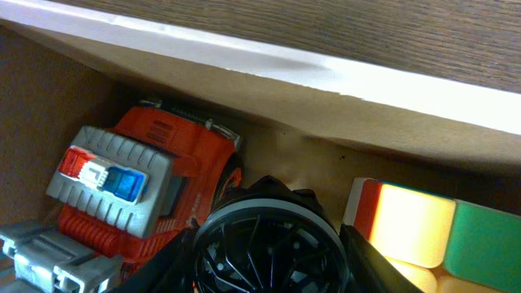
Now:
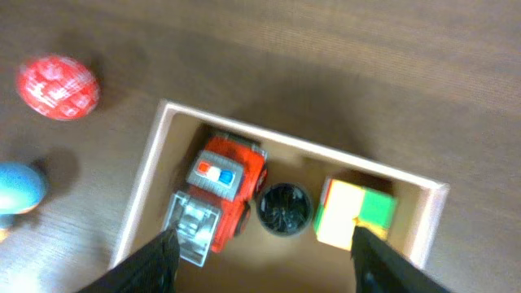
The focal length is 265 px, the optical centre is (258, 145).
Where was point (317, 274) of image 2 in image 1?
out of view
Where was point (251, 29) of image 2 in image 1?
out of view
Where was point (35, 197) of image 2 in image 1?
out of view
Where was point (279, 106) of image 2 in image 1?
hidden
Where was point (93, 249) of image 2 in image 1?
out of view
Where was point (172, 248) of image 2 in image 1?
on the gripper
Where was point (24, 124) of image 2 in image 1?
out of view
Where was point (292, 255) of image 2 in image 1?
out of view
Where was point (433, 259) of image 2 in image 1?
out of view
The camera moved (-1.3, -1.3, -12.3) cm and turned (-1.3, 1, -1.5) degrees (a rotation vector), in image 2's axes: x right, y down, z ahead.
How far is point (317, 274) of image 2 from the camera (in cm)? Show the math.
In image 1: out of view, so can't triangulate
Estimated depth ≈ 26.3 cm
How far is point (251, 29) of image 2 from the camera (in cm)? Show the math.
In image 1: out of view, so can't triangulate
Estimated depth ≈ 29.4 cm
